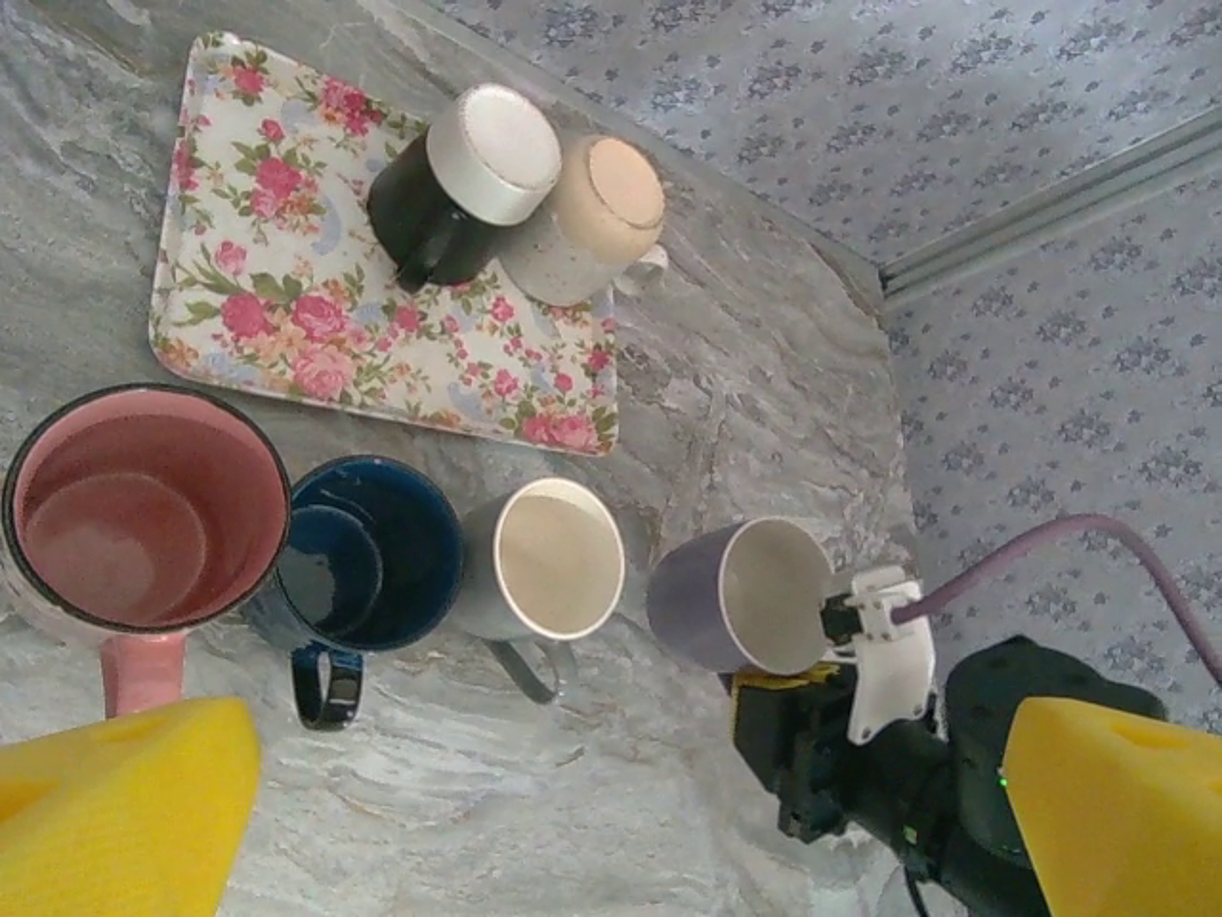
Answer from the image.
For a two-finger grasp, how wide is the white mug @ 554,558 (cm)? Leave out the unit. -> 9.6
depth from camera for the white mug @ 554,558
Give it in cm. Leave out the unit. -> 41.3
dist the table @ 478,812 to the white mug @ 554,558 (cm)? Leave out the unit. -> 15.4
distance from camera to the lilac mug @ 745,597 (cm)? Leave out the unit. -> 44.7
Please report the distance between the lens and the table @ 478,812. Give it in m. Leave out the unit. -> 0.425
